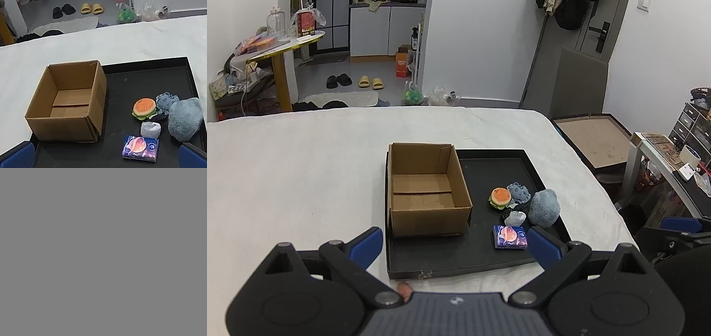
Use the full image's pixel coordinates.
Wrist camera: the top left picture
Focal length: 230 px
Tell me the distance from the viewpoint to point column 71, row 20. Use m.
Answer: Around 2.099 m
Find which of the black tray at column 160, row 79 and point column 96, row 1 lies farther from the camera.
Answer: Point column 96, row 1
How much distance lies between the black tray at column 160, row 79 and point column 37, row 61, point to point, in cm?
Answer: Around 47.7 cm
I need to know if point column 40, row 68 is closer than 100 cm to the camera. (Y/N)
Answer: Y
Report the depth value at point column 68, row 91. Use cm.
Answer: Around 63.4 cm
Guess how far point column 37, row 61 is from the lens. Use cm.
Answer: Around 83.9 cm
